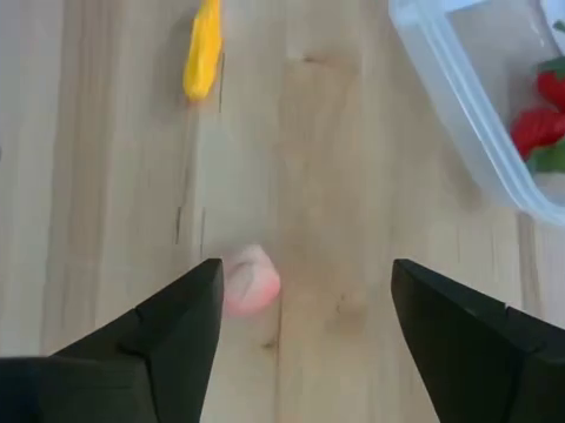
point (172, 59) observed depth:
0.204 m.
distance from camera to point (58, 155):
0.191 m.
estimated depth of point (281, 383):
0.184 m.
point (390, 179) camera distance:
0.205 m.
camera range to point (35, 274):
0.182 m.
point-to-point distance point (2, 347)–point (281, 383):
0.131 m.
